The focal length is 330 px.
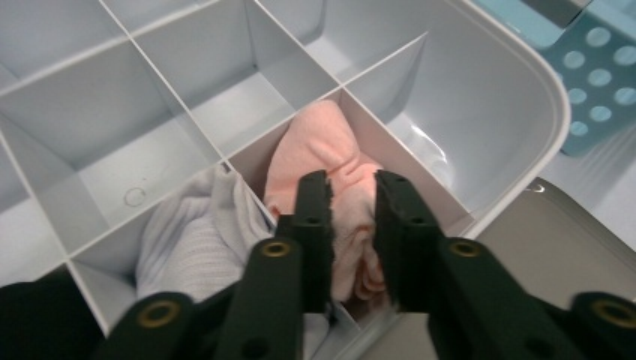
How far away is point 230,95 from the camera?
0.20 m

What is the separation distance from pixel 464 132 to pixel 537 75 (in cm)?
5.0

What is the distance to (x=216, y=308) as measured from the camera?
6.3 cm

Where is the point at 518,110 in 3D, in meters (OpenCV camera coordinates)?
(0.089, -0.031, 0.144)

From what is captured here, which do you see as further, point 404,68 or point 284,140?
point 404,68

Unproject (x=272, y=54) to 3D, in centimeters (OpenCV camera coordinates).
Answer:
(-2.6, -7.0, 18.2)

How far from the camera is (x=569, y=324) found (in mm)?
57

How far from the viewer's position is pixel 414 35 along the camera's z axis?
172 millimetres

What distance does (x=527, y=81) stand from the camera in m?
0.14

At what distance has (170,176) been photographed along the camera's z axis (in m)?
0.18

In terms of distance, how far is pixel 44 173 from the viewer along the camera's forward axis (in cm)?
13.5

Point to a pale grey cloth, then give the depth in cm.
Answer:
(195,242), 11.4 cm

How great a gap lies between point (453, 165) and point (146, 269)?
0.17 metres

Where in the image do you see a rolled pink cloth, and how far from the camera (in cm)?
[326, 159], 13.4 cm

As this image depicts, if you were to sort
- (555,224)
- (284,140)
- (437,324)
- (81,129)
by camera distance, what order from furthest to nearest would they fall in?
(555,224) → (81,129) → (284,140) → (437,324)

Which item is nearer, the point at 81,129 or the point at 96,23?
the point at 81,129

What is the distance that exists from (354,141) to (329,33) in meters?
0.12

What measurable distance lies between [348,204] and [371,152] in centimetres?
5.7

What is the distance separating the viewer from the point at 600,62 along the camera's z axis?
0.16 m
